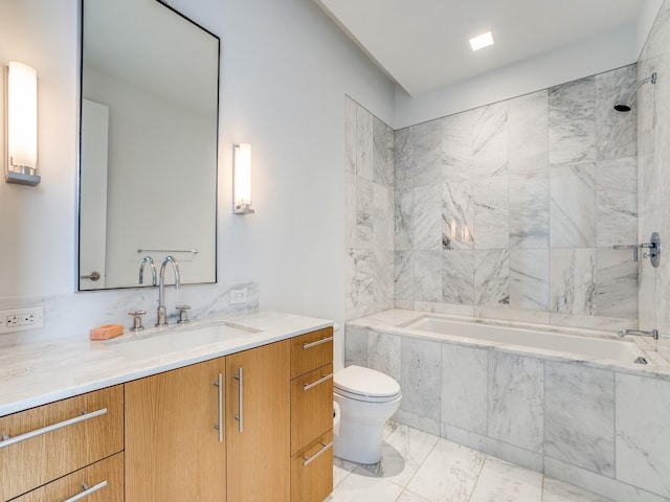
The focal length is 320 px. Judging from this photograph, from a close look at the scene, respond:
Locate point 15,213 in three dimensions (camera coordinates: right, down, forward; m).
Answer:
(-1.14, -0.13, 1.13)

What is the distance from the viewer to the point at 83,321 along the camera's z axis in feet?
4.17

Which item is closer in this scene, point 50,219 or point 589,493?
point 50,219

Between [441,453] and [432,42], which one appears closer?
[441,453]

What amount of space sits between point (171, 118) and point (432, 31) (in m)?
2.00

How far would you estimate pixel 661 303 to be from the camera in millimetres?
1901

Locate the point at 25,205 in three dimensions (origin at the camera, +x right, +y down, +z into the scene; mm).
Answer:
(-1125, -166, 1147)

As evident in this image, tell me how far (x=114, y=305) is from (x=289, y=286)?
1038 millimetres

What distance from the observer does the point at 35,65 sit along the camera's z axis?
117 cm

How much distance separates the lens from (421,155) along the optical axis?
3.35m

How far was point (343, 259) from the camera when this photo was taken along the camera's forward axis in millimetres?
2719

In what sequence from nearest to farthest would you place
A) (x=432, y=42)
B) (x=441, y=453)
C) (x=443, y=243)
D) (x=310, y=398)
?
(x=310, y=398) → (x=441, y=453) → (x=432, y=42) → (x=443, y=243)

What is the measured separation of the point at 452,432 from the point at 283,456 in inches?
55.4

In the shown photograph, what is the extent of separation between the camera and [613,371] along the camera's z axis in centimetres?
169

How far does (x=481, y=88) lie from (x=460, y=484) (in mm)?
3168

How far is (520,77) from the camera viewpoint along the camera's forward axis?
9.10 ft

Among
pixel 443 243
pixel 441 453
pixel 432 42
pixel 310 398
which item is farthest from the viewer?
pixel 443 243

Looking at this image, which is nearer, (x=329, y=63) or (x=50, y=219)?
(x=50, y=219)

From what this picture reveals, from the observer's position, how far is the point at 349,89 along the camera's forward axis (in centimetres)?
282

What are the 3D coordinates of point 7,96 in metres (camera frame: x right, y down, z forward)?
(-1.12, -0.53, 1.08)

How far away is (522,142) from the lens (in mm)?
2773

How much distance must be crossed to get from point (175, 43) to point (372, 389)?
7.07 ft

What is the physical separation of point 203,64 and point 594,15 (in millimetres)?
2671
